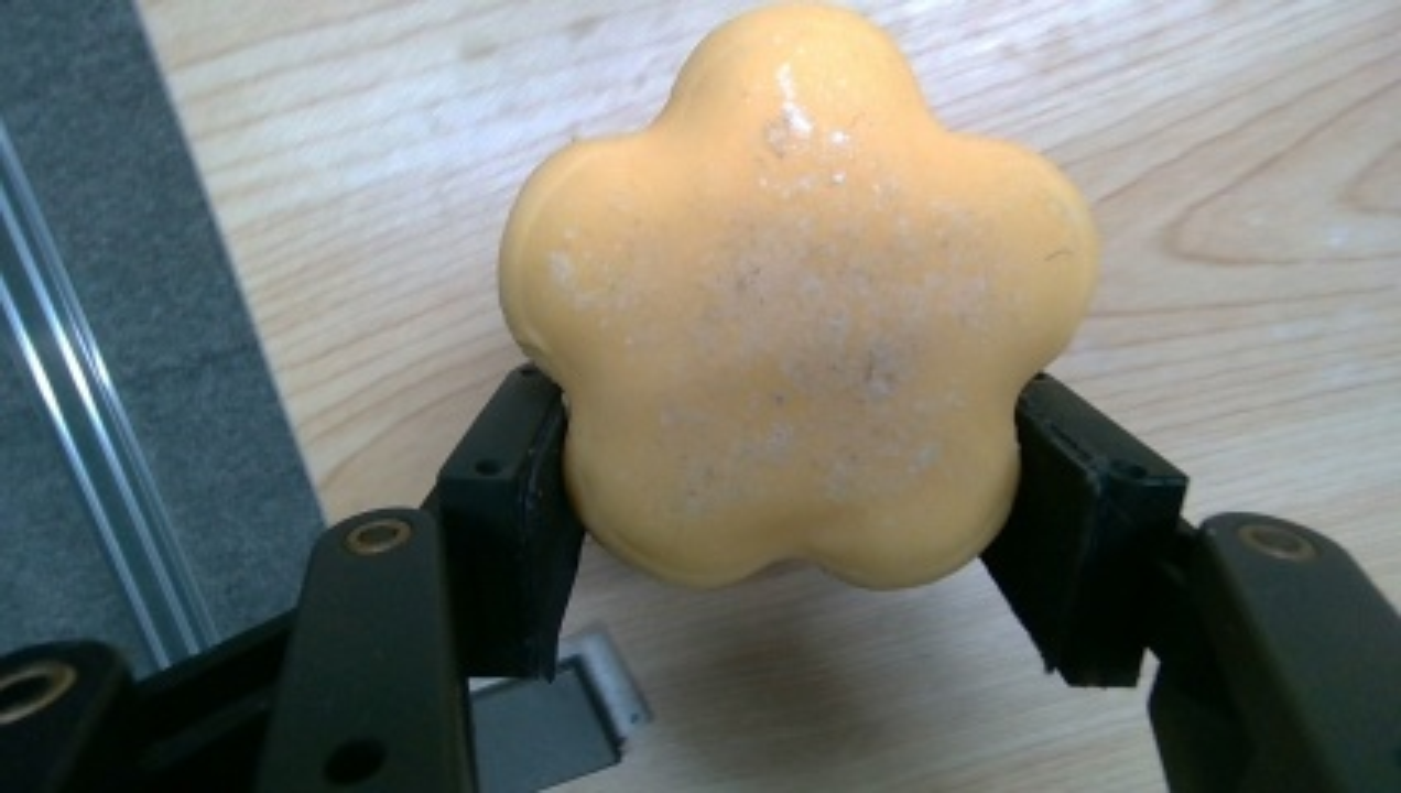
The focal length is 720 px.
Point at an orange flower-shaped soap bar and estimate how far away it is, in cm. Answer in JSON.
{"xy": [801, 299], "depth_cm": 7.2}
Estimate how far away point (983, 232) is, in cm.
7.2
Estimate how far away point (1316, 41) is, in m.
0.107
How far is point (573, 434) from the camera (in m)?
0.080
